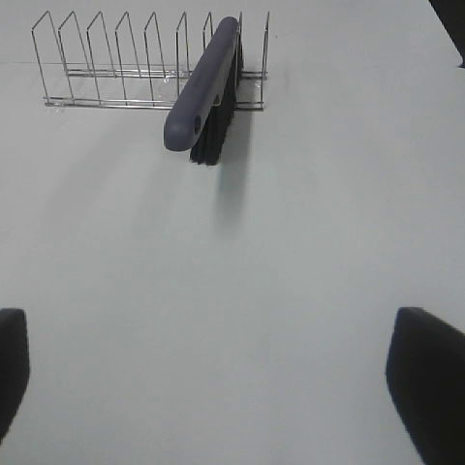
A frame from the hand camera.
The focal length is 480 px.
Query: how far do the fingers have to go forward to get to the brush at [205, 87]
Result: 14.5 in
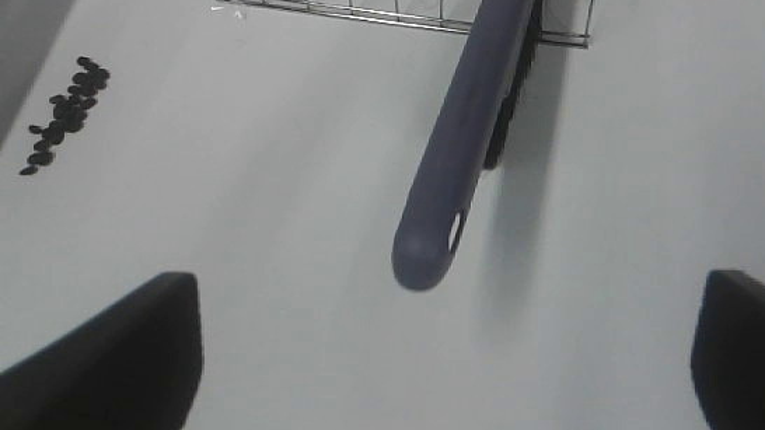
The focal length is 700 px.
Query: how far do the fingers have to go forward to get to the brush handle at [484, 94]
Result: 9.9 in
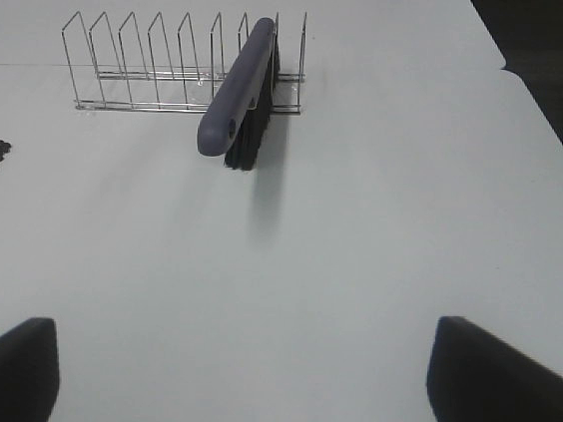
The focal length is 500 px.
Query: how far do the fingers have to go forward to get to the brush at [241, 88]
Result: 14.8 in
